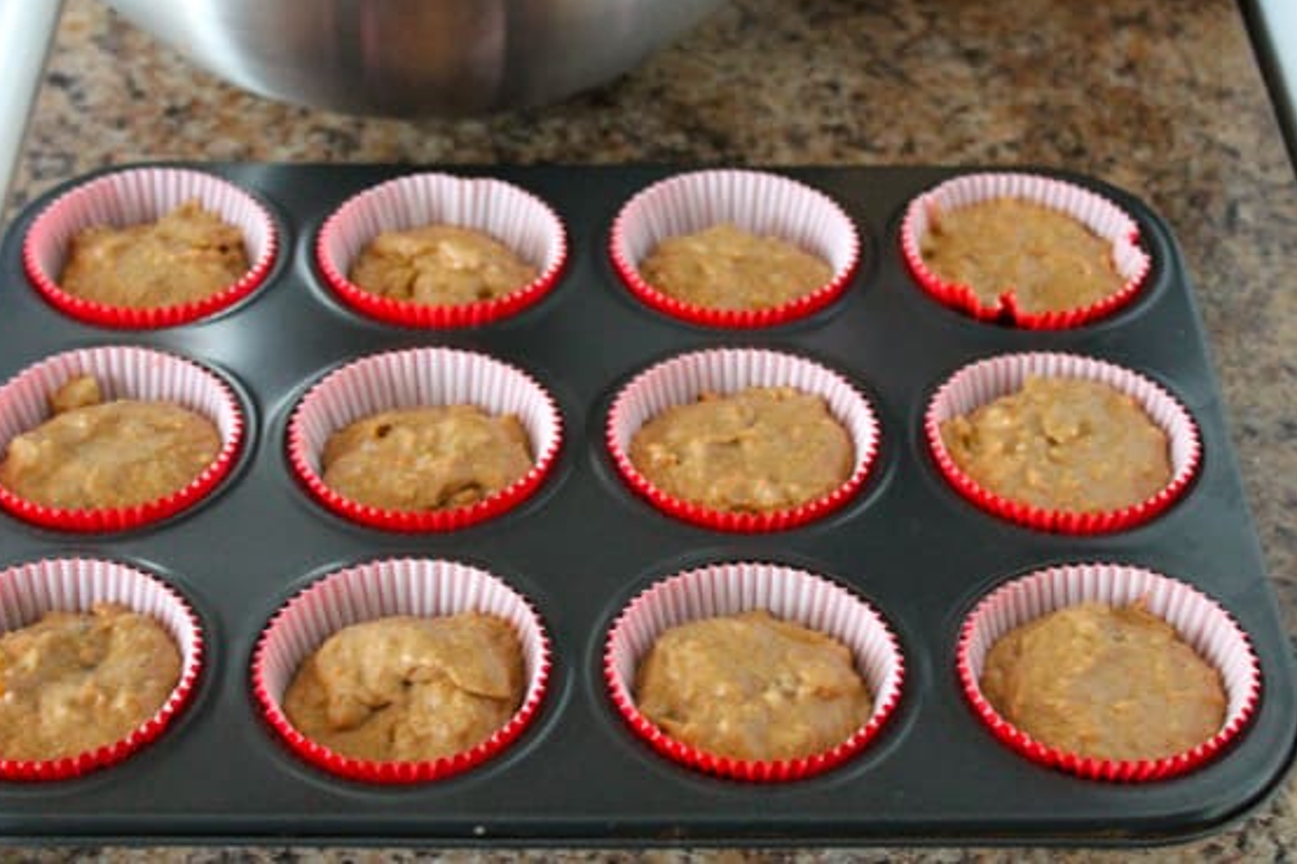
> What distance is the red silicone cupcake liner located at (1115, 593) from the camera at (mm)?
787mm
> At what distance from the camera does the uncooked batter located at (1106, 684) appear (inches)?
30.0in
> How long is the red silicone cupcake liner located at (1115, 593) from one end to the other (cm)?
7.1cm
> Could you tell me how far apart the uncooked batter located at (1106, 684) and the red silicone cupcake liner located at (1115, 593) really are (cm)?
3.3cm
